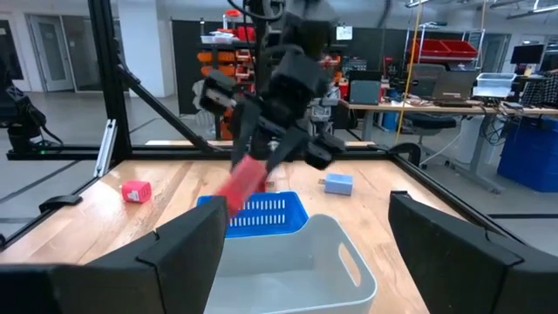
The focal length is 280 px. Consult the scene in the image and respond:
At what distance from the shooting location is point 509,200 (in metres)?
2.378

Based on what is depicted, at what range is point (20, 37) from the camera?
433.3 centimetres

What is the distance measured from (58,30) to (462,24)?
6589 millimetres

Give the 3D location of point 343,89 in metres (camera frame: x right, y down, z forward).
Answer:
(0.530, -0.587, 2.364)

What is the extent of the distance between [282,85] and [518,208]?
108.18 inches

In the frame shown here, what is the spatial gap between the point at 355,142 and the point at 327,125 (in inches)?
55.81

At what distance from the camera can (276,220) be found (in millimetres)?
449

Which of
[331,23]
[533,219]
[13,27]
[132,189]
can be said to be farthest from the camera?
[13,27]

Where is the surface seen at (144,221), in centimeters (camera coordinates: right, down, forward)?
(-22.1, 10.1, 45.4)

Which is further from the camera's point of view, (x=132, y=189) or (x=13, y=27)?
(x=13, y=27)

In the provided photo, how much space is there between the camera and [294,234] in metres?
0.343

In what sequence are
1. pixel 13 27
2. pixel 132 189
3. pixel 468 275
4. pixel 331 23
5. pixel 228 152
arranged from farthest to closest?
1. pixel 13 27
2. pixel 228 152
3. pixel 132 189
4. pixel 331 23
5. pixel 468 275

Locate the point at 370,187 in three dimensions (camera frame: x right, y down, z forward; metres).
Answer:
(0.192, 0.061, 0.598)

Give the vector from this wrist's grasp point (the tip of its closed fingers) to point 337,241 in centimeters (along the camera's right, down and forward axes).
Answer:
(5.5, 7.4, 20.9)

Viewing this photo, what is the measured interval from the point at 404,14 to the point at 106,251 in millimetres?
5495

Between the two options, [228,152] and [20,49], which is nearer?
[228,152]

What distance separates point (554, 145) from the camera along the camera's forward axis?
2397 millimetres

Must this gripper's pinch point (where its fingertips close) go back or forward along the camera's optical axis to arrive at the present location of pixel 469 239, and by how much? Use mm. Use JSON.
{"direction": "back", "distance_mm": 41}

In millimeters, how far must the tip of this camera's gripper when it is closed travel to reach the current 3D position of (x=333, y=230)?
231

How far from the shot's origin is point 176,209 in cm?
49.3

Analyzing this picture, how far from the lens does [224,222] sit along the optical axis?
0.102 metres

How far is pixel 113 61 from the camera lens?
0.637 metres

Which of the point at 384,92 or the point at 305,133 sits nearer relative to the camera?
the point at 305,133

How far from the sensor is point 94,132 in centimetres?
326.1

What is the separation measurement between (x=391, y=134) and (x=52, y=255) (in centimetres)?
378.5

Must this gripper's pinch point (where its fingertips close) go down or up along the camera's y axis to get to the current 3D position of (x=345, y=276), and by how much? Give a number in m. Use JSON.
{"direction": "down", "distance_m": 0.105}

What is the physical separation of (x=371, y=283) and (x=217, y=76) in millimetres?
267
